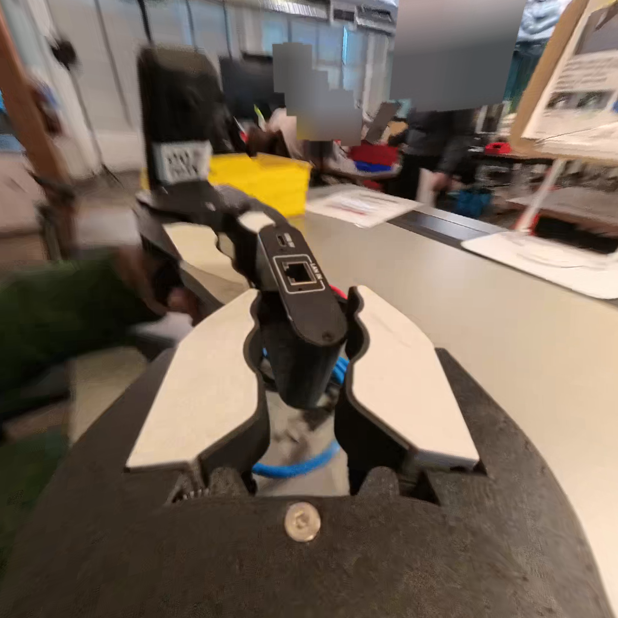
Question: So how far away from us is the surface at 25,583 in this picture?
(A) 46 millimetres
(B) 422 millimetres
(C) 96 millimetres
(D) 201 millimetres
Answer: A

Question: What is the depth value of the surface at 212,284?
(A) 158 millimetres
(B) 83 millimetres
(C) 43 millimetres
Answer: A

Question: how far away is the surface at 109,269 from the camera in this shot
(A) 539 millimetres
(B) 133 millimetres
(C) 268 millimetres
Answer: C

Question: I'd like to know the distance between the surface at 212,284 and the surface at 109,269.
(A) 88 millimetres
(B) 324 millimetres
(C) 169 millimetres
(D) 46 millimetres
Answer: C

